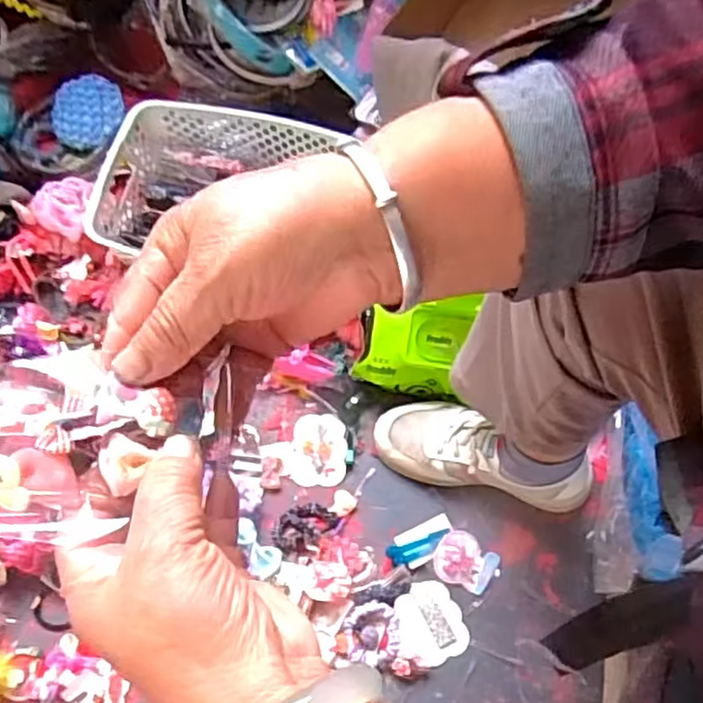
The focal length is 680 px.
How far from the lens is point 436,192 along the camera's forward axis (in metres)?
0.261

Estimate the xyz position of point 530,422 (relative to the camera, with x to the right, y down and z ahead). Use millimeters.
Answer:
(160, 71, 597)

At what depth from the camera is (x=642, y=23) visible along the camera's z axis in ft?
0.929

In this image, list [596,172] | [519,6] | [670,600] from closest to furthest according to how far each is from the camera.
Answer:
[596,172], [670,600], [519,6]

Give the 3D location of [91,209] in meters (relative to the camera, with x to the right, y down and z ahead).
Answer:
(-0.303, -0.149, 0.856)

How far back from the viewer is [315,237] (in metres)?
0.255

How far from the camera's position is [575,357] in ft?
1.477

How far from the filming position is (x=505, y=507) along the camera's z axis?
2.440ft

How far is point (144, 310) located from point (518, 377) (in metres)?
0.352

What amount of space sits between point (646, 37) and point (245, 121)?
0.674 m

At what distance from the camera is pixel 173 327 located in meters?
0.256

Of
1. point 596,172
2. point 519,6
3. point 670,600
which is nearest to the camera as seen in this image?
point 596,172

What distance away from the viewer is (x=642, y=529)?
2.211 ft

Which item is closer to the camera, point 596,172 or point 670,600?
point 596,172

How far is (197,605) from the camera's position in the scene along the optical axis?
199mm

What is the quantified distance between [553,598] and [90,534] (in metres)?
0.601

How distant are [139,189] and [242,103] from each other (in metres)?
0.169

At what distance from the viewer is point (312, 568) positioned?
2.282ft

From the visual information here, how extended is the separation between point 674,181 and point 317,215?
0.140 m

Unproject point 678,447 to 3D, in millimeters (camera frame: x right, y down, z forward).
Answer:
(185, 58, 376)

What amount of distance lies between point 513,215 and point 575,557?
56.7 cm

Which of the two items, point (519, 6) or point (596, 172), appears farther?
point (519, 6)
